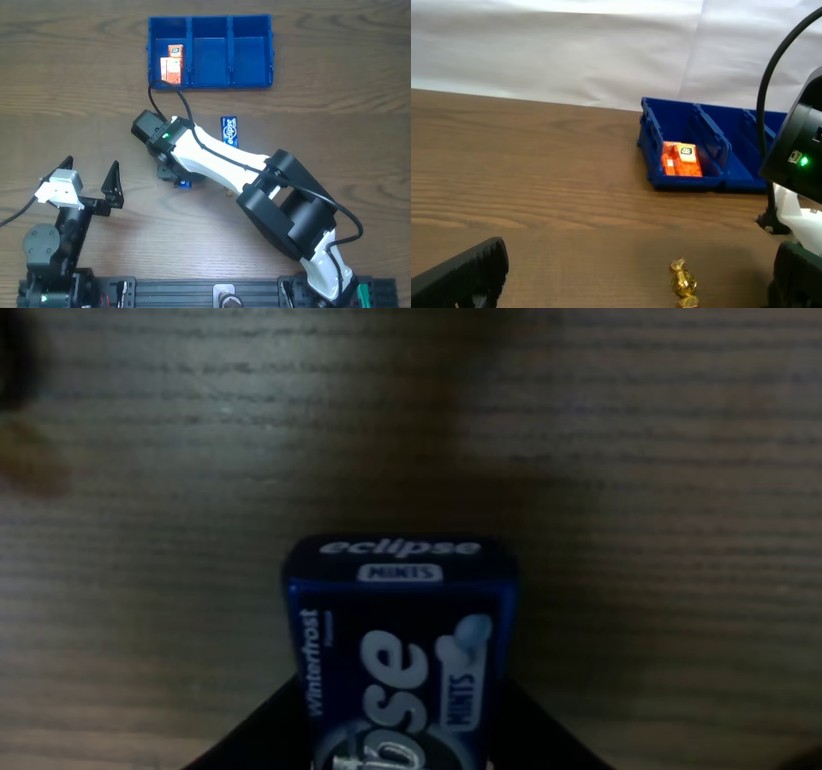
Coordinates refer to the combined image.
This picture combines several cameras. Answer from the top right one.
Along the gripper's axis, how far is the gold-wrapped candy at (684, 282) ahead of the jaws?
Roughly 4.6 in.

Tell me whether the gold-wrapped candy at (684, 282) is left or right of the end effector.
For the gold-wrapped candy at (684, 282), it's right.

